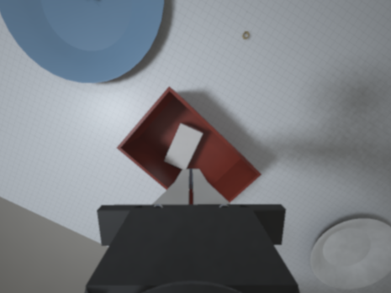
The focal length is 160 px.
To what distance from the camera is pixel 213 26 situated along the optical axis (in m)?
0.25

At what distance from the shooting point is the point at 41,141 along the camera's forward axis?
0.29 metres

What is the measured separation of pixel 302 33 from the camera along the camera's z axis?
0.830 ft

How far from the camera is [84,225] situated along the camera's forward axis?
1.105 feet

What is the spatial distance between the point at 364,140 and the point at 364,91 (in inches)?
3.36

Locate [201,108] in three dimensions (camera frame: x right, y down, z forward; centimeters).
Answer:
(0.9, -6.7, 28.0)

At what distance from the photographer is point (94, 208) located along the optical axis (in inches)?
12.87

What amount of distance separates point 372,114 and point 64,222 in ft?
2.02

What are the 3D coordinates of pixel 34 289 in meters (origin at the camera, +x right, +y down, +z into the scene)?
(-1.344, 1.192, 1.345)

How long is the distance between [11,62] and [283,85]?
0.46 m

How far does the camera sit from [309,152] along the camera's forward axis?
301mm

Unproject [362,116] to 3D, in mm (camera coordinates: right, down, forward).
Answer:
(283, -51, 286)

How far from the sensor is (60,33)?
0.24 meters

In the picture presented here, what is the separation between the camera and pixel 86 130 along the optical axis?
0.942ft

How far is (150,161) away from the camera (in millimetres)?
254

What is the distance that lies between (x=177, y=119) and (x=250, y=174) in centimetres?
14.8
